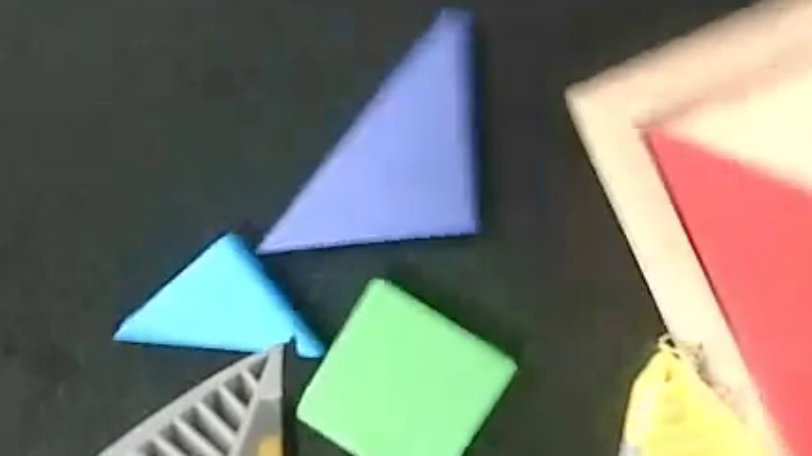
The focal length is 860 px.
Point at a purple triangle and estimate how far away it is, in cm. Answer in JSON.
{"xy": [392, 165], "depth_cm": 17.9}
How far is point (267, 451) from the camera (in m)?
0.115
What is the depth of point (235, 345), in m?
0.185
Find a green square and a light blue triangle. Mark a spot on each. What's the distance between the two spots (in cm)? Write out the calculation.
Green square: pixel (406, 385), depth ≈ 17.8 cm
Light blue triangle: pixel (211, 307), depth ≈ 18.5 cm
Difference across the image ≈ 4.4 cm
Depth difference = 18.5 - 17.8 = 0.7 cm
Distance = √(difference across the image² + depth difference²) = √(4.4² + 0.7²) = 4.5 cm
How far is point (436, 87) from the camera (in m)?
0.177
